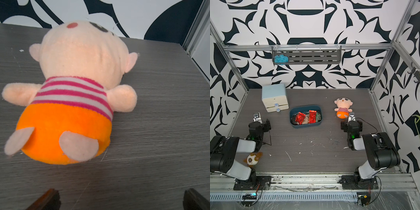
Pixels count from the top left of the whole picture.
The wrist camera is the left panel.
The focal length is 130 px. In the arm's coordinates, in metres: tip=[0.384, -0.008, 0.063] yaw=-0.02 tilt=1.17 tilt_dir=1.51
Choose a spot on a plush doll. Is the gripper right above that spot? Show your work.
Plush doll: pixel (73, 98)
Where the gripper would land: (119, 208)
Offset right in the image ~ -0.051 m
Offset up in the image ~ 0.069 m
Image right, in the arm's axes = (cos(yaw), sin(yaw)) = (cos(-0.02), sin(-0.02)) = (1.000, -0.020)
Image up, in the arm's axes = (-sin(yaw), cos(yaw)) = (0.020, 1.000)
Move = offset right * image right + offset up * image up = -0.051 * (1.000, -0.020) + 0.069 * (0.020, 1.000) = (-0.050, 0.070) m
Goal = tip + move = (0.384, -0.008) + (-0.050, 0.070) = (0.334, 0.062) m
Length of the move = sqrt((-0.050)**2 + 0.070**2) = 0.086 m
Lined up (within 0.02 m)? 0.086 >= 0.02, so no
